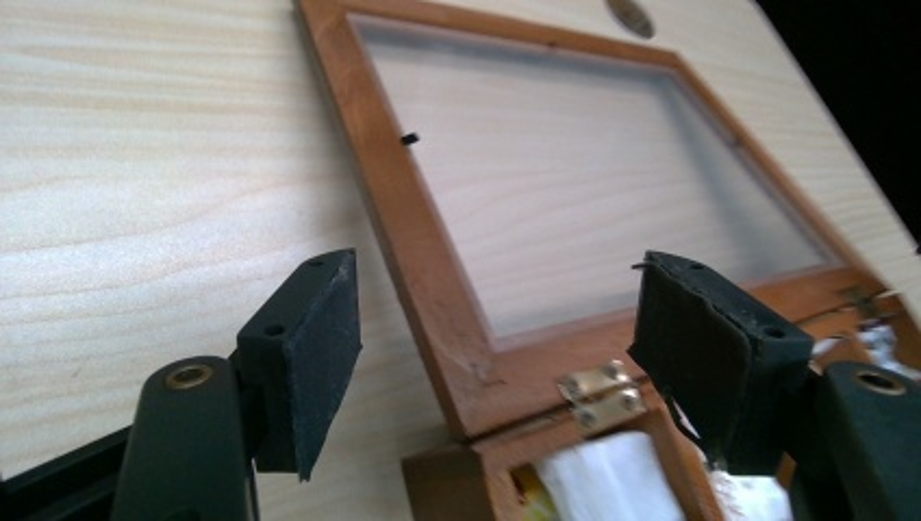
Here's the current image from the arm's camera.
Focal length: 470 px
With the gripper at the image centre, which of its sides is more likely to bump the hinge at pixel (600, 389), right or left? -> right
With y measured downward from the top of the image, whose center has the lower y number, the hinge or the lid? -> the lid
